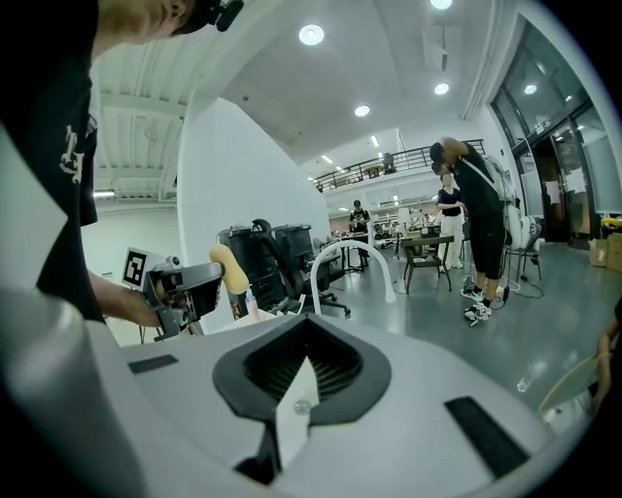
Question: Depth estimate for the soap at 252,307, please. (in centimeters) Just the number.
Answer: 62.8

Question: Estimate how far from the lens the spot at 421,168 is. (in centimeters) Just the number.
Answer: 425.4

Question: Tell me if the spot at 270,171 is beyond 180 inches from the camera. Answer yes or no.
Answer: no

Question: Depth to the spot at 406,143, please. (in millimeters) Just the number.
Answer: 4650

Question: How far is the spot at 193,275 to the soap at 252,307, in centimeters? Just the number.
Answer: 51.4

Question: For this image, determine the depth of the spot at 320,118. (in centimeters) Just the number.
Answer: 489.9

